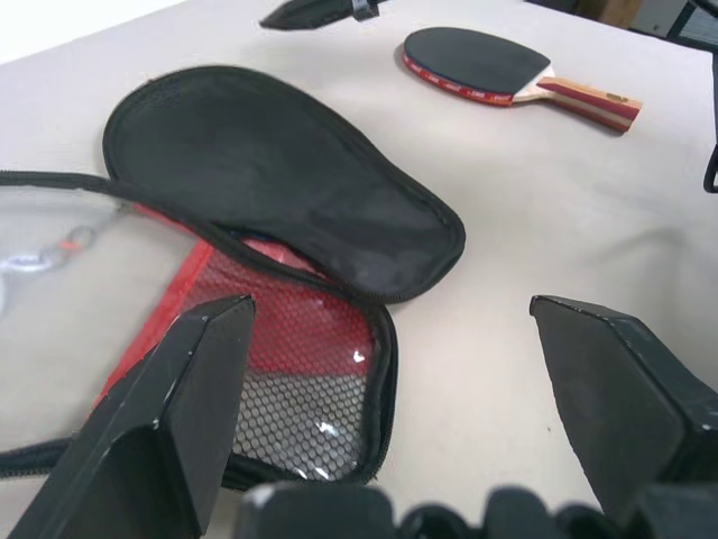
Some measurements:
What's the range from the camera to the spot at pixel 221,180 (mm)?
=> Depth: 309 mm.
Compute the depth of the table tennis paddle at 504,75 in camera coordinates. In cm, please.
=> I'd say 46.4 cm.
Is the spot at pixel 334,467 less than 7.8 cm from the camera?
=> No.
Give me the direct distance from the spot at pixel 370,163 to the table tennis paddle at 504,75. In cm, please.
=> My estimate is 22.7 cm.
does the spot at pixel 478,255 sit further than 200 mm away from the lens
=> Yes.
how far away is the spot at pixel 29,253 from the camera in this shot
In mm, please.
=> 262 mm or so.
